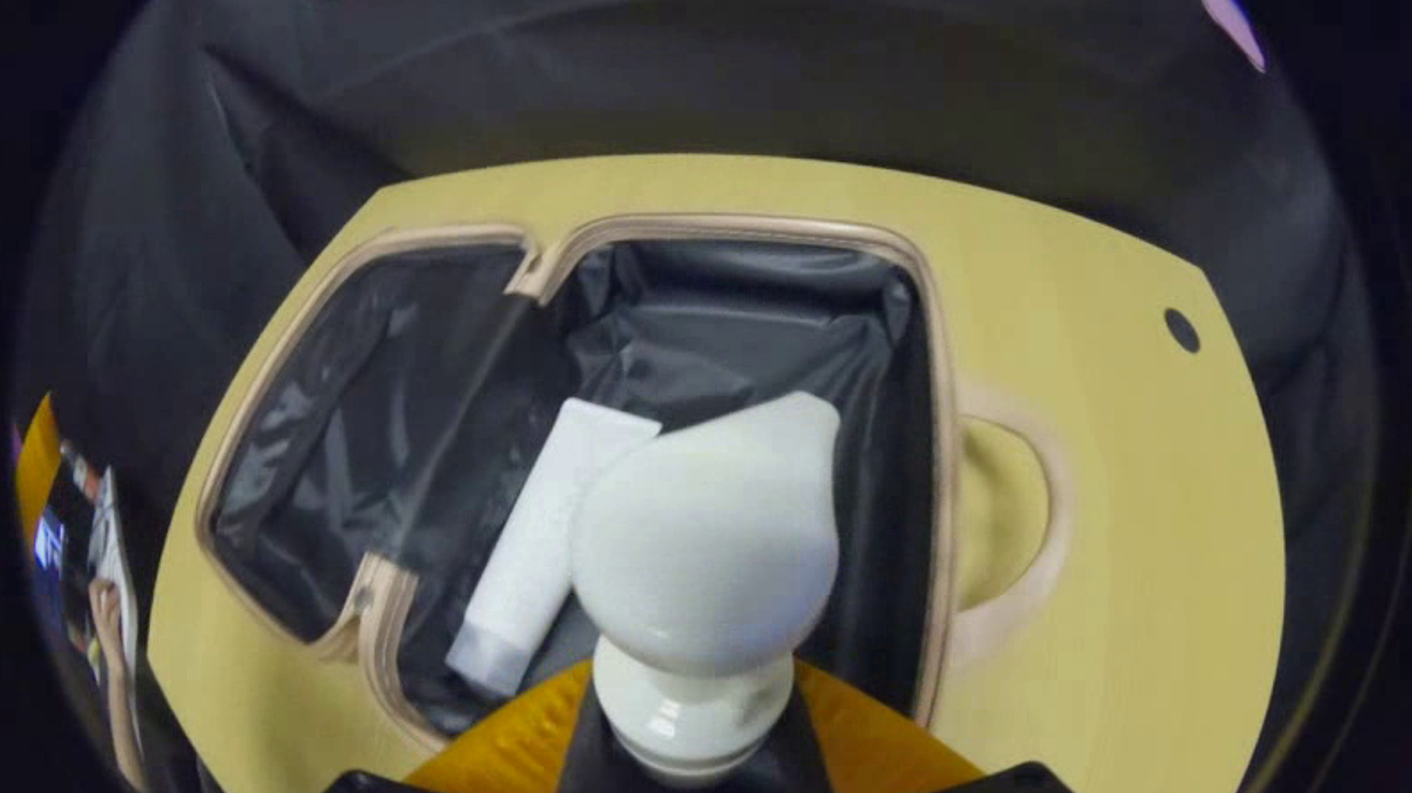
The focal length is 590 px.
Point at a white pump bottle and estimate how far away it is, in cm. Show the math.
Pixel: (703, 571)
Edge pixels: (574, 589), (831, 589)
Size in pixels = 831 - 574 = 257 px
Real size: about 3.6 cm
Distance from the camera = focal length * real size / size in pixels = 590 * 3.6 / 257 = 8.3 cm
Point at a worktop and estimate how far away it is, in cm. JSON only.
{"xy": [1113, 553], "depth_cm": 27.4}
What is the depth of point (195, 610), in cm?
34.3
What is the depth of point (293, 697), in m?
0.298
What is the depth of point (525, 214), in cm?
50.1
